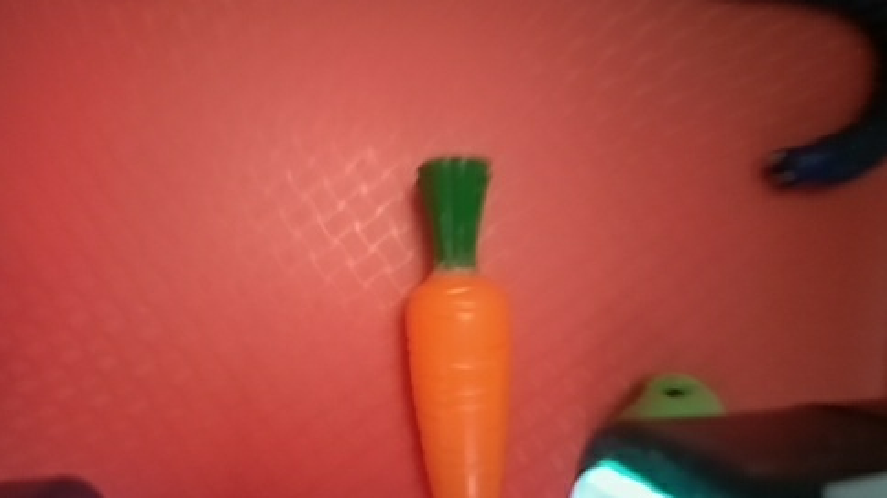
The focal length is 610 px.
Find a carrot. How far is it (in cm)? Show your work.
Position in the image: (459, 312)
Edges: (413, 382), (508, 382)
Size in pixels = 508 - 413 = 95 px
Real size: about 2.8 cm
Depth = focal length * real size / size in pixels = 610 * 2.8 / 95 = 18.0 cm
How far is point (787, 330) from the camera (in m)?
0.19
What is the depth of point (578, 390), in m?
0.19
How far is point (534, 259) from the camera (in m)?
0.19
